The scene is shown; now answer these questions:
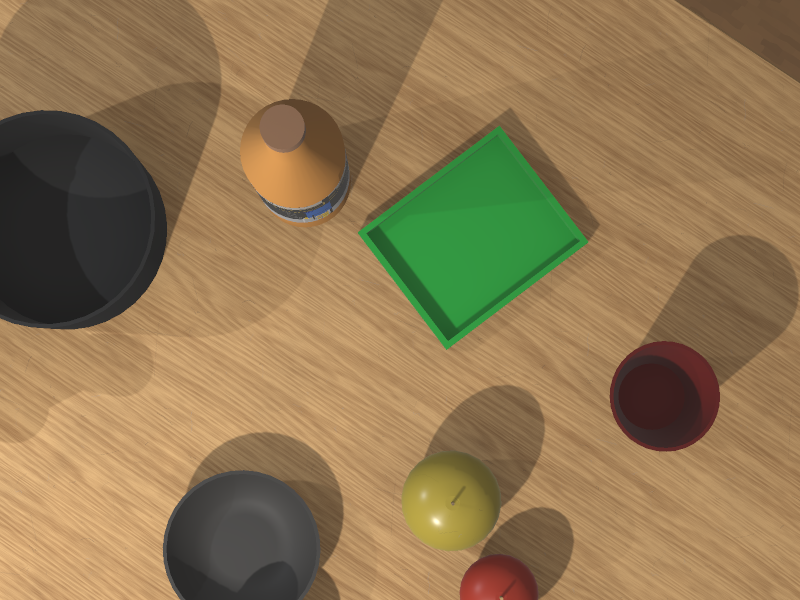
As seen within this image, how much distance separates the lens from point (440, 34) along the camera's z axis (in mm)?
1517

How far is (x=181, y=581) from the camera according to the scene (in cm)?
146.8

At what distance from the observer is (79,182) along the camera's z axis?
1505 millimetres

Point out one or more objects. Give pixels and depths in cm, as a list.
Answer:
- bottle (296, 162): 127.3 cm
- tray (473, 237): 150.4 cm

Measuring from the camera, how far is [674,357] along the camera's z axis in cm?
145.9

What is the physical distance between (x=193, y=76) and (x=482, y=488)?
16.46 inches

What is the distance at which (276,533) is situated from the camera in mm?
1489

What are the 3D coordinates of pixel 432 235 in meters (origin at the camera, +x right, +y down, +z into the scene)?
(0.027, -0.053, 1.504)

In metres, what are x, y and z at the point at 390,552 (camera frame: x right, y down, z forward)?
(-0.008, 0.207, 1.493)

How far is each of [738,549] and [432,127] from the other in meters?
0.429

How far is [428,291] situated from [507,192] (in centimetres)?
10.5

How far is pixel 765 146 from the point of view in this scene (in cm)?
151.2

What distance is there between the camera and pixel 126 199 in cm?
150.5

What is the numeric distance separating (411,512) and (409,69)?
368 millimetres

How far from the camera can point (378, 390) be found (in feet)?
4.922
